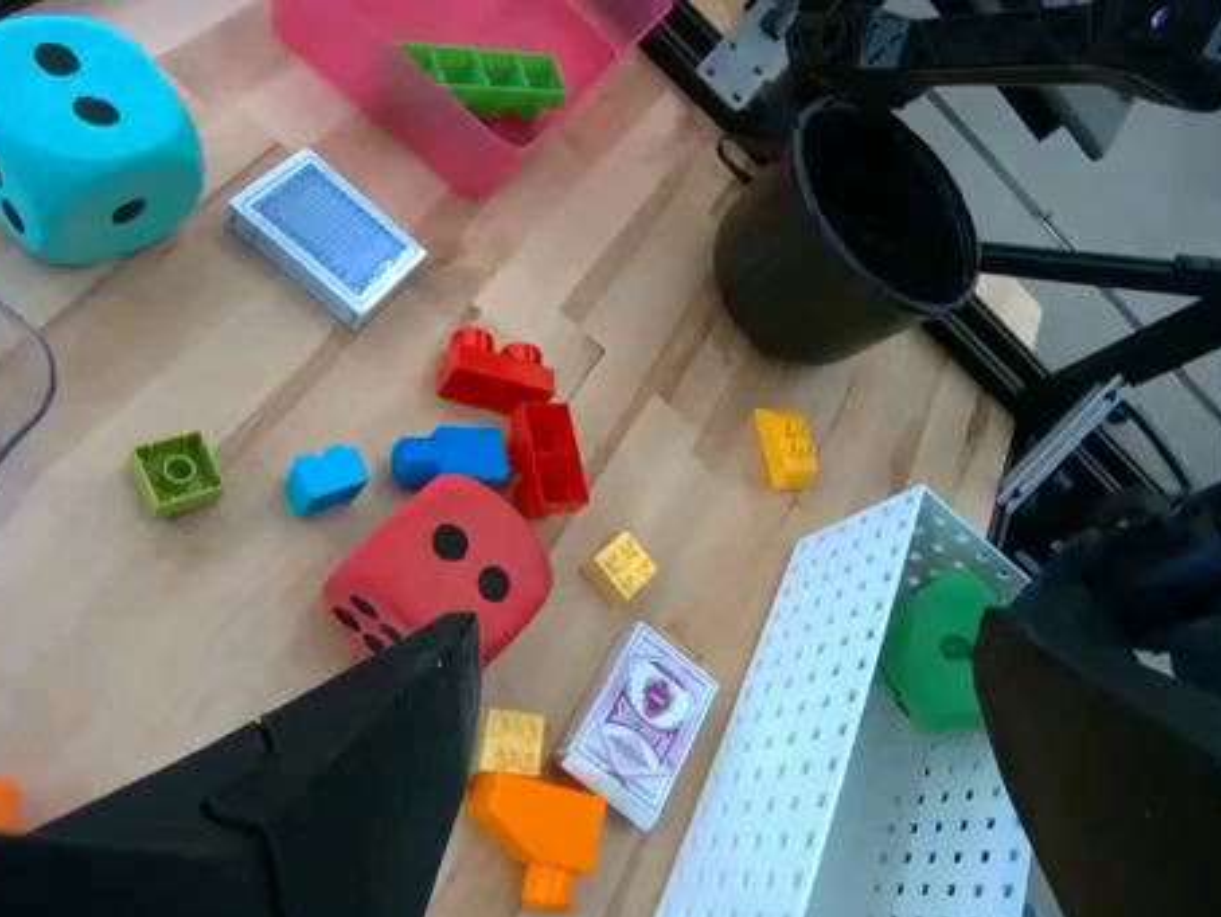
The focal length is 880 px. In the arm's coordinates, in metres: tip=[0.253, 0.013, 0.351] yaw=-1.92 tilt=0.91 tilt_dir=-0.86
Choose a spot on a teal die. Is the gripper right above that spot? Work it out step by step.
Teal die: pixel (68, 125)
Where the gripper would land: (260, 806)
Offset right in the image ≈ -0.138 m
Offset up in the image ≈ 0.268 m
Image right, in the arm's axes = (cos(yaw), sin(yaw)) = (cos(-1.92), sin(-1.92)) = (-0.342, -0.940)
Image up, in the arm's axes = (-sin(yaw), cos(yaw)) = (0.940, -0.342)
Move = offset right · image right + offset up · image up = -0.138 · (-0.342, -0.940) + 0.268 · (0.940, -0.342) = (0.299, 0.038) m
Target = tip + move = (0.253, 0.013) + (0.299, 0.038) = (0.552, 0.051) m
Distance to move = √(0.299² + 0.038²) = 0.301 m
Lined up (within 0.02 m)? 0.301 ≥ 0.02, so no
